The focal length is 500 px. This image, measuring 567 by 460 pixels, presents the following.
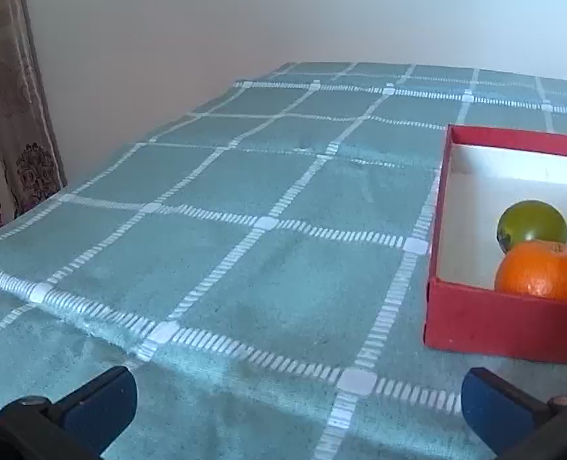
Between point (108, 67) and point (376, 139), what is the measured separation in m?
0.724

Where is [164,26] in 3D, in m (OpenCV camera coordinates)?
(-0.229, -0.392, 0.874)

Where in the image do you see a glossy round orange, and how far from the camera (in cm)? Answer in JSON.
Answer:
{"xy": [545, 273], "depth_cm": 17.0}

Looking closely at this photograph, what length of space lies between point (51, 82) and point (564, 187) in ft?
3.258

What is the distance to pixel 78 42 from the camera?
2.965ft

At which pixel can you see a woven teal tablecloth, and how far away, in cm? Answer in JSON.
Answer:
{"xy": [247, 256], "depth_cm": 26.8}

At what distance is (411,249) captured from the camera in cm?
26.2

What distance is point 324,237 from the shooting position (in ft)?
0.915

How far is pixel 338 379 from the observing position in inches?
7.21

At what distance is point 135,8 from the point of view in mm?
863

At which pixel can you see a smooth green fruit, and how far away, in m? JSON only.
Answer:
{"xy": [532, 224], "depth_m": 0.213}

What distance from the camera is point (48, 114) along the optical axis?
3.229 ft

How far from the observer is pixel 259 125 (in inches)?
18.38

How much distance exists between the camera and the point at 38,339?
0.719 ft

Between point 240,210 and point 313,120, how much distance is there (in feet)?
0.616

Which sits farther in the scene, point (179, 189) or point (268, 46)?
point (268, 46)

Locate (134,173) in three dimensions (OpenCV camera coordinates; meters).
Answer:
(-0.124, -0.048, 0.397)

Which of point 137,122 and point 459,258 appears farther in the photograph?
point 137,122

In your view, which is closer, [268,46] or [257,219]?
[257,219]

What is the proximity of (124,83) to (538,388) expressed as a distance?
0.951 m
